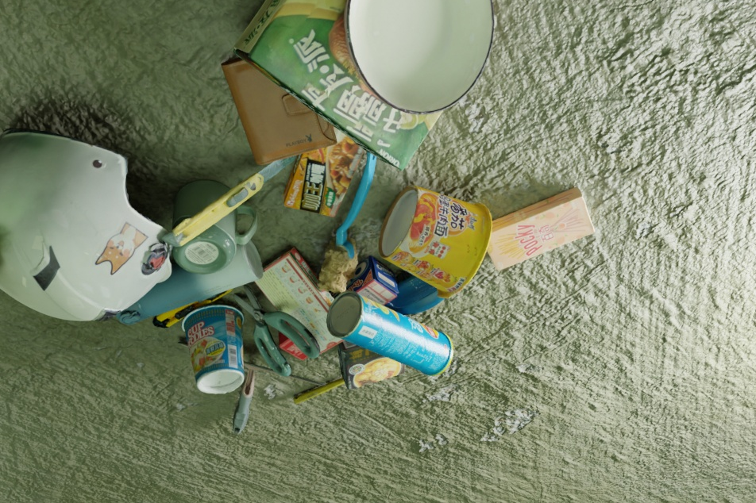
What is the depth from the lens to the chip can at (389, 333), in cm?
107.9
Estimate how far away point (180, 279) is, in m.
1.012
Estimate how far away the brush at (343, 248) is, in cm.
100.9
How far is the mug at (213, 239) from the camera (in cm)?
95.7
